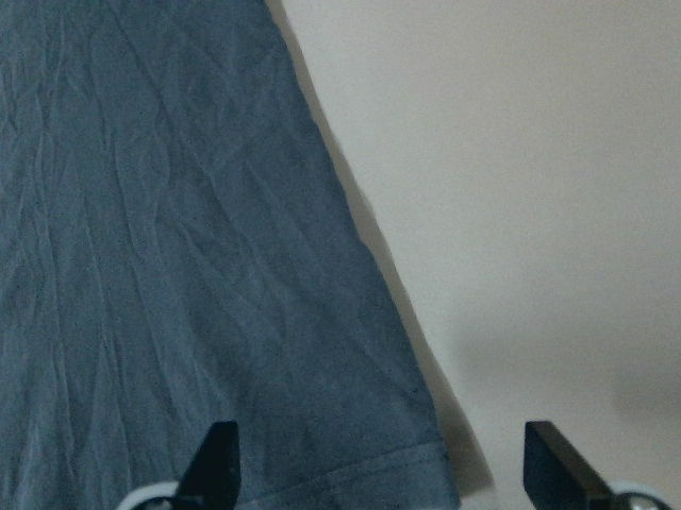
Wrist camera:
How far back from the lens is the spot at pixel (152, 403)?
Roughly 0.246 m

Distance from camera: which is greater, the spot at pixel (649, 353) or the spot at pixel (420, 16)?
The spot at pixel (420, 16)

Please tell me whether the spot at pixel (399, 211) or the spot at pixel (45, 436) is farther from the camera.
The spot at pixel (45, 436)

